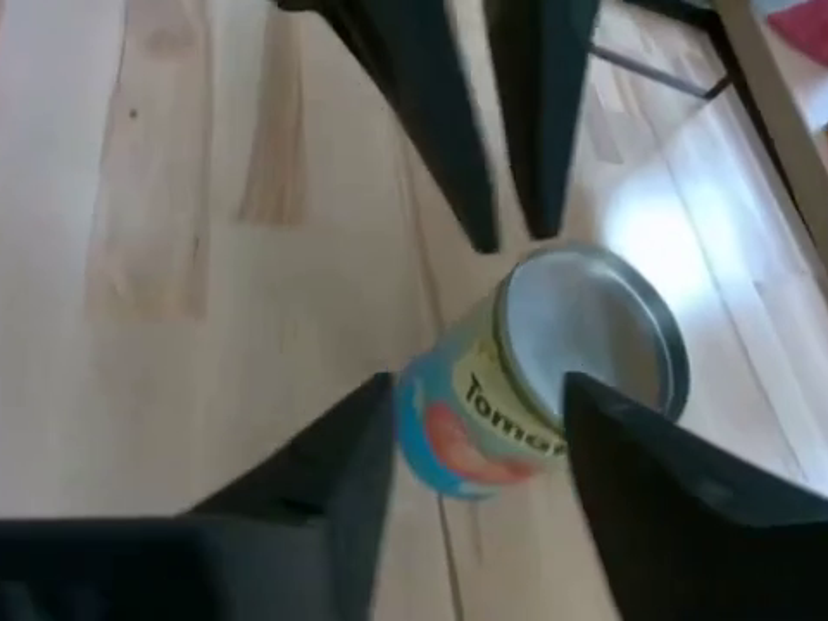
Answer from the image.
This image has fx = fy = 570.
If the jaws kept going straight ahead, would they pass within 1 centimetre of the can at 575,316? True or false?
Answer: false
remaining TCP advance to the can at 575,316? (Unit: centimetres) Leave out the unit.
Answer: 6.7
